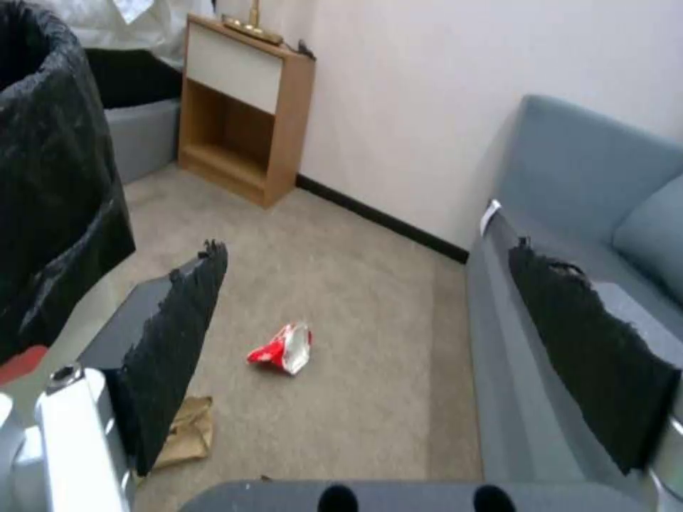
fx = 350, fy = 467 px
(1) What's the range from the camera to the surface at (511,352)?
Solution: Around 0.67 meters.
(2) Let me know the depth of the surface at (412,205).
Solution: The surface at (412,205) sits about 1.53 meters away.
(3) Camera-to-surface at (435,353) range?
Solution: The camera is 0.99 meters from the surface at (435,353).
